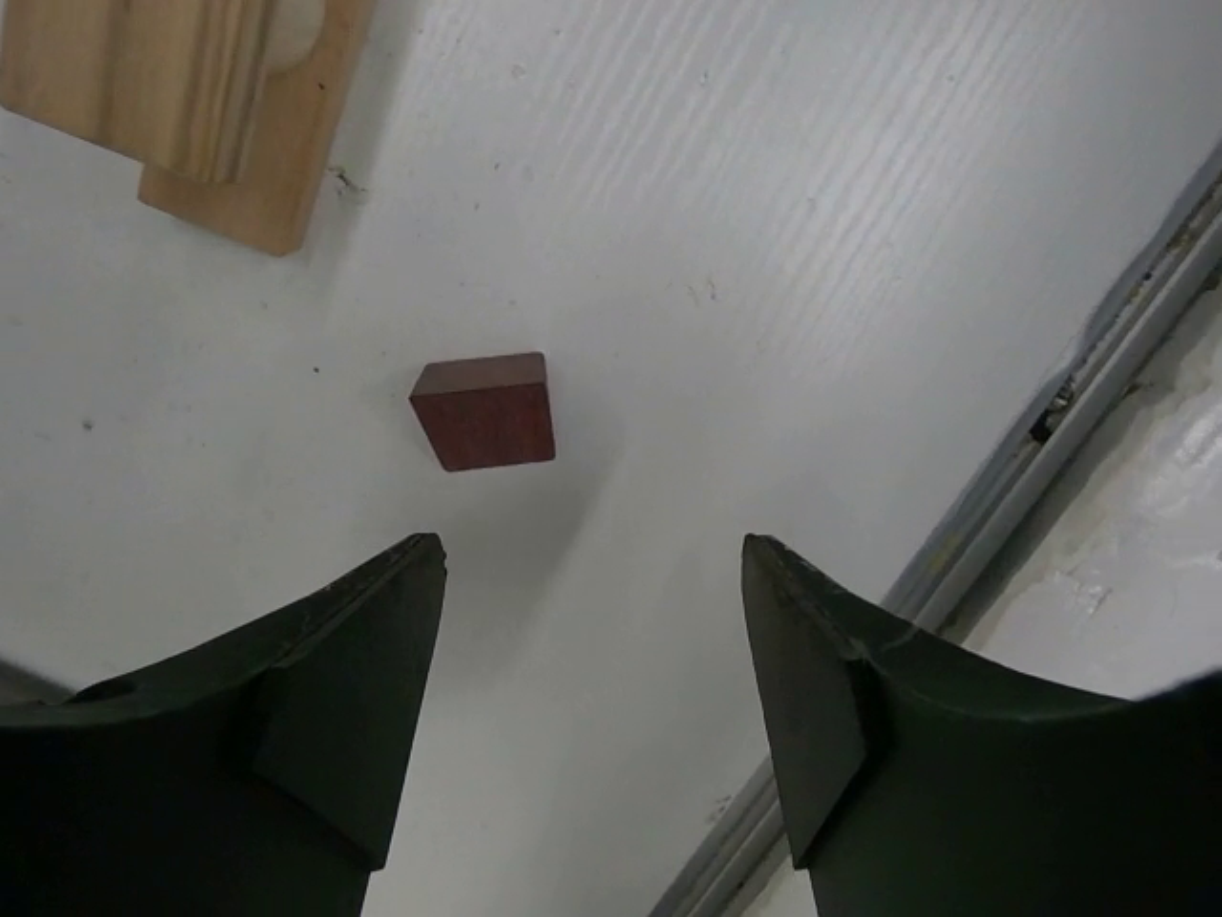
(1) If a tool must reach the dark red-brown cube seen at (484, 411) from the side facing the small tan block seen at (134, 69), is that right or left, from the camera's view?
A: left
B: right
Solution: A
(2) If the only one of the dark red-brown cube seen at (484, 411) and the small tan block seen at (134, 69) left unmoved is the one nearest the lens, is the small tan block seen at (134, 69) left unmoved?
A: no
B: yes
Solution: B
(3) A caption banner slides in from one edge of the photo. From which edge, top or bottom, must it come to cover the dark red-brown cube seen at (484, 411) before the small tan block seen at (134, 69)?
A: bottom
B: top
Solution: A
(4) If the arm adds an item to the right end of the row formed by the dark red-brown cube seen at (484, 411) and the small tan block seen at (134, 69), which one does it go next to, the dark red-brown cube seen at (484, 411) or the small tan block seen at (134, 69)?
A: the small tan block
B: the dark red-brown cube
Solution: B
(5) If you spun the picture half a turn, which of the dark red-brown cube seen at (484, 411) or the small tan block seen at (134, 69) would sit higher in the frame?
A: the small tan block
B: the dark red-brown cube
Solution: B
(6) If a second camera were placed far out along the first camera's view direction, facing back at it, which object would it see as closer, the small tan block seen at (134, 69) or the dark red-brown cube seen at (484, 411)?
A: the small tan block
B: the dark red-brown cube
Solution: B
